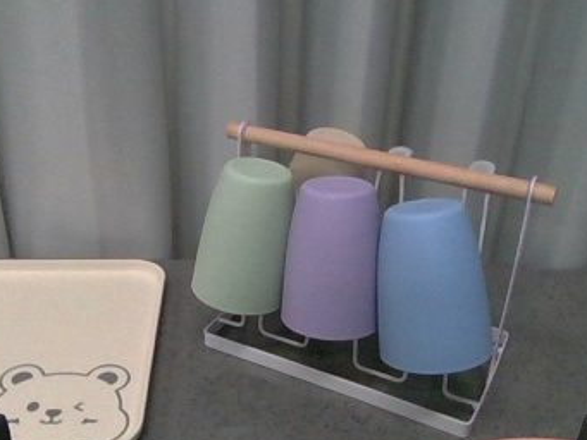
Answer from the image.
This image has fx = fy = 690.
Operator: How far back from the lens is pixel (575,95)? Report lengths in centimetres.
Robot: 69.5 cm
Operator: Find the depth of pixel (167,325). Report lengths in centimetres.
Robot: 61.5 cm
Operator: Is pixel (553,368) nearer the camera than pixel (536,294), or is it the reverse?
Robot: pixel (553,368)
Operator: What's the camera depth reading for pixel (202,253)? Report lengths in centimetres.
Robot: 54.6 cm
